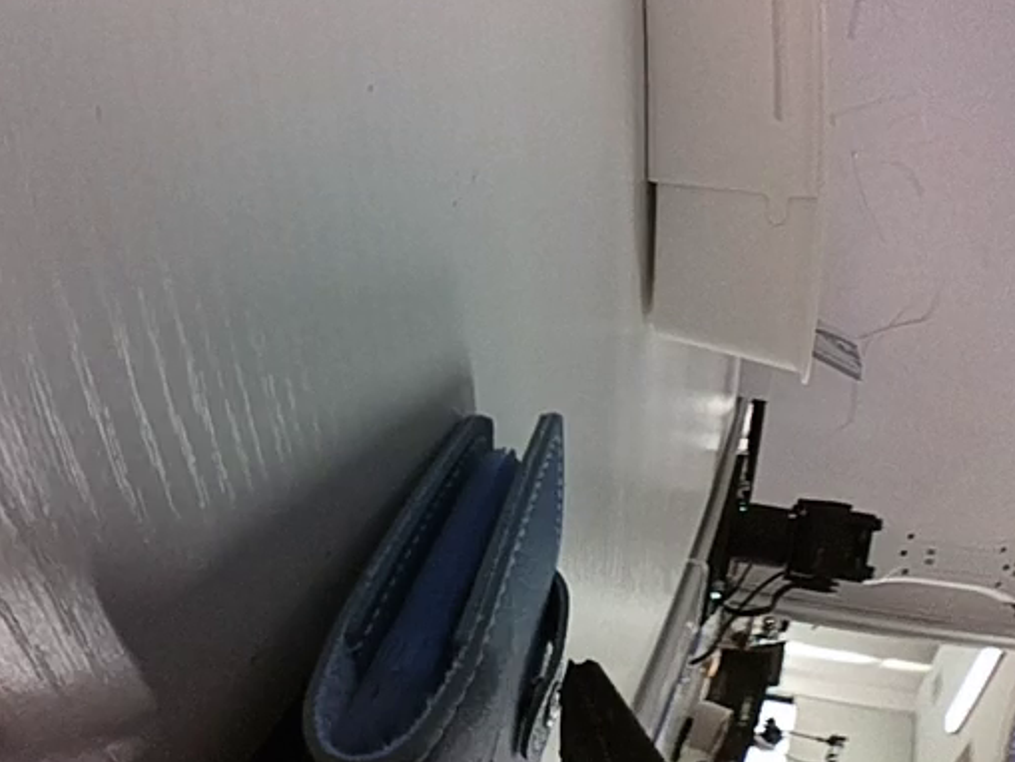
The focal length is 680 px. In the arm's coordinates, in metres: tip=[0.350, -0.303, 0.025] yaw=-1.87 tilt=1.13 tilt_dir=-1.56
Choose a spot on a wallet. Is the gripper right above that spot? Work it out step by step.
Wallet: at (431, 697)
Where the gripper would land: (454, 699)
Error right in the picture: about -0.018 m
Error up in the picture: about 0.015 m
Picture right, in the arm's axes = (cos(yaw), sin(yaw)) = (cos(-1.87), sin(-1.87)) = (-0.295, -0.956)
Picture up, in the arm's axes = (-sin(yaw), cos(yaw)) = (0.956, -0.295)
Move = error right * picture right + error up * picture up = -0.018 * (-0.295, -0.956) + 0.015 * (0.956, -0.295) = (0.020, 0.013) m
New position = tip + move = (0.350, -0.303) + (0.020, 0.013) = (0.370, -0.290) m
Length of the move = sqrt(0.020^2 + 0.013^2) = 0.024 m
Lined up (within 0.02 m)? 0.024 >= 0.02, so no
